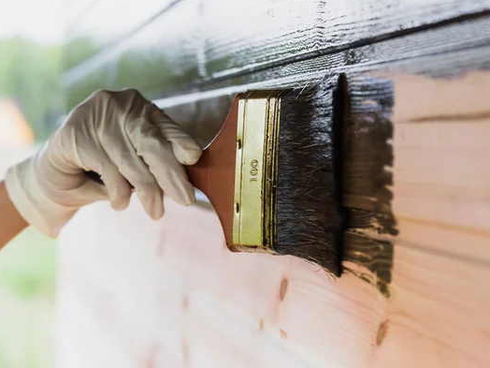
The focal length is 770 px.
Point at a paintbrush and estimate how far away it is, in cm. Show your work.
Location: (278, 175)
Opposite edges: (259, 91), (296, 256)
Size in pixels = sqrt((296 - 259)^2 + (256 - 91)^2) = 169 px
True size: about 10.3 cm
Distance from the camera = focal length * true size / size in pixels = 770 * 10.3 / 169 = 46.9 cm
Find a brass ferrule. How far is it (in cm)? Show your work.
Location: (256, 170)
Opposite edges: (252, 251), (260, 92)
Size in pixels = sqrt((260 - 252)^2 + (251 - 92)^2) = 159 px
True size: about 9.9 cm
Distance from the camera = focal length * true size / size in pixels = 770 * 9.9 / 159 = 47.9 cm
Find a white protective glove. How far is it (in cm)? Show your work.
Location: (108, 154)
Opposite edges: (8, 193), (188, 135)
Size in pixels = sqrt((188 - 8)^2 + (193 - 135)^2) = 189 px
True size: about 13.8 cm
Distance from the camera = focal length * true size / size in pixels = 770 * 13.8 / 189 = 56.2 cm
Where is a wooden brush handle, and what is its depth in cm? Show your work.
Location: (216, 172)
Opposite edges: (229, 247), (237, 97)
Size in pixels = sqrt((237 - 229)^2 + (247 - 97)^2) = 150 px
True size: about 9.8 cm
Distance from the camera = focal length * true size / size in pixels = 770 * 9.8 / 150 = 50.3 cm
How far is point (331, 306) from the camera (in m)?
0.484
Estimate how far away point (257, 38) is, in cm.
54.5
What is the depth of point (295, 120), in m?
0.464
